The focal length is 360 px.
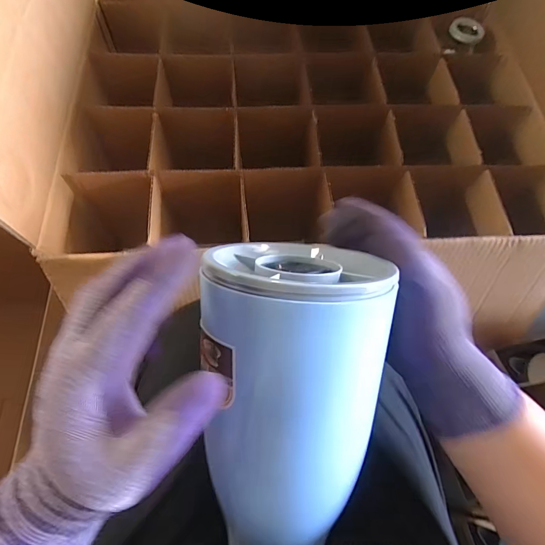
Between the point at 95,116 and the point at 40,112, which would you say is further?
the point at 95,116

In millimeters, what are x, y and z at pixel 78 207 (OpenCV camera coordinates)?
(-290, -97, 535)

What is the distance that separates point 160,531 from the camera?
31.5cm

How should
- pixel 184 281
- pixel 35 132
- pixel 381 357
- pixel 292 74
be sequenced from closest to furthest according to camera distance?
1. pixel 184 281
2. pixel 381 357
3. pixel 35 132
4. pixel 292 74

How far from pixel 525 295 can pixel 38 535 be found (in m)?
0.65

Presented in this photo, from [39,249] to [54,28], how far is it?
30.6 cm

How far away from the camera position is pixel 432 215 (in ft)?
1.96

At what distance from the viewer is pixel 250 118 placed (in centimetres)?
57.6

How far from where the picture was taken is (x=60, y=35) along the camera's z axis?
49.9 cm

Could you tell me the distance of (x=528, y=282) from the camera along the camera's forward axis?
0.54 m

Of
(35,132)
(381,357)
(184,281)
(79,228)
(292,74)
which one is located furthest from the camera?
(292,74)

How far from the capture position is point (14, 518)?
19.3 centimetres

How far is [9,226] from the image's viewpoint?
1.262 feet

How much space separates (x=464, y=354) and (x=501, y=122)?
0.56 meters

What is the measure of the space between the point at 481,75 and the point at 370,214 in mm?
586

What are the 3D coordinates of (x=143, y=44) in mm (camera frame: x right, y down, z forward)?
(-260, -459, 724)

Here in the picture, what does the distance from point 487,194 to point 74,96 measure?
628mm

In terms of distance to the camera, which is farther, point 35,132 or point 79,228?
point 79,228

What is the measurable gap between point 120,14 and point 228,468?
0.78 metres

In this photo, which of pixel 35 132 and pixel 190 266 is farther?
pixel 35 132

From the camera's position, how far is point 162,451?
17.2cm

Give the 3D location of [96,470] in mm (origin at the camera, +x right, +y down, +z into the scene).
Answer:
(-85, 96, 173)

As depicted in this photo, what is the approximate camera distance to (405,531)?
31.5cm
